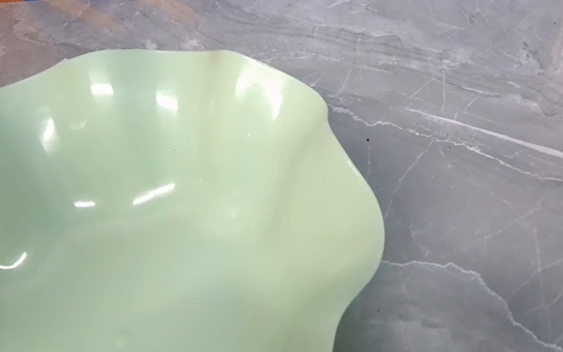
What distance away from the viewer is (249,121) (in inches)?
8.34

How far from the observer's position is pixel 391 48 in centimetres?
30.2

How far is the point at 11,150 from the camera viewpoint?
23.5 centimetres

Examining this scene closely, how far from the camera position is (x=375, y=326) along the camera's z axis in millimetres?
182

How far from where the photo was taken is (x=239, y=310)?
199 mm

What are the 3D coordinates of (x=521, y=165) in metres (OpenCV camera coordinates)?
(0.134, -0.005, 0.212)

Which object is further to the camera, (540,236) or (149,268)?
(149,268)

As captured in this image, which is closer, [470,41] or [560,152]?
[560,152]

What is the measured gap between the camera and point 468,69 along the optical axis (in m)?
0.27

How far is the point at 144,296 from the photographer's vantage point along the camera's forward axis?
21.5cm

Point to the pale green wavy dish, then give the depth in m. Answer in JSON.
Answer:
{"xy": [64, 229], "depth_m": 0.242}

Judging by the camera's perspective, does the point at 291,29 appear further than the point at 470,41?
Yes

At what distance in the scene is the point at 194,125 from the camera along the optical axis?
0.23 m

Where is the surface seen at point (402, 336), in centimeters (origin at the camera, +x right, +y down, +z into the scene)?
(5.2, 6.4, 17.6)

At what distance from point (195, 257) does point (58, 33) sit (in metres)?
0.27

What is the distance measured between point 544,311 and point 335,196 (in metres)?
0.10

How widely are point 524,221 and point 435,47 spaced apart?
0.500 ft

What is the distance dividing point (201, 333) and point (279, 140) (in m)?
0.08
